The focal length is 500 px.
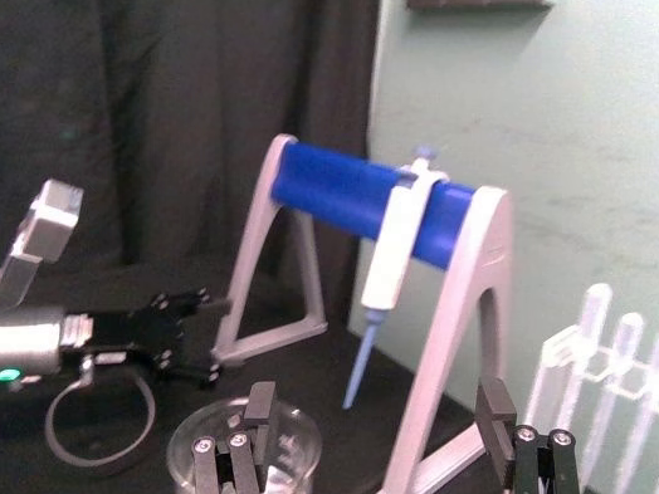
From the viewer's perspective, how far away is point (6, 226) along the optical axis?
74.0 centimetres

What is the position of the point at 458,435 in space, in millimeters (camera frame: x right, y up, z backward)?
(130, -191, -501)

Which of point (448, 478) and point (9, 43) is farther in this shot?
point (9, 43)

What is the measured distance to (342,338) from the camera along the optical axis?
0.694m

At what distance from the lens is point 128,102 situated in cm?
78.2

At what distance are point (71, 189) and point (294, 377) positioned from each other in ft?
1.149

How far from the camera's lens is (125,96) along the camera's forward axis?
2.547 ft

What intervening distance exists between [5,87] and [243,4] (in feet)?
1.242

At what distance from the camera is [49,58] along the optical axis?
0.695 metres

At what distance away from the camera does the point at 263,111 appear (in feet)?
2.938

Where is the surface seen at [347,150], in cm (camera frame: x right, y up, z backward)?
(3.7, 19.6, -99.8)

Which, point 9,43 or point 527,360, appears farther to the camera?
point 527,360

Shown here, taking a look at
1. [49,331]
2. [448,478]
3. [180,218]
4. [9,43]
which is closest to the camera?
[49,331]

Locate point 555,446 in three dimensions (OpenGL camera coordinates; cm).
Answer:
(6.0, -5.4, -13.2)

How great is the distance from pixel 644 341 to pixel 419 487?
0.440 meters

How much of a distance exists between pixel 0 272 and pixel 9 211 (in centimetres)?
45.0

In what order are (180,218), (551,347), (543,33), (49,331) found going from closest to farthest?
(551,347) → (49,331) → (543,33) → (180,218)

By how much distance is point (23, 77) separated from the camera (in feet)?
2.249

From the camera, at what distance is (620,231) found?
68.0cm

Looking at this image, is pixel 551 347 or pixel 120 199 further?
pixel 120 199

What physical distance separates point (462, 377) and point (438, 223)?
24.41 inches

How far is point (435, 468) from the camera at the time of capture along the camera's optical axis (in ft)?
1.500

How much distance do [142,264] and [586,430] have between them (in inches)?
30.51
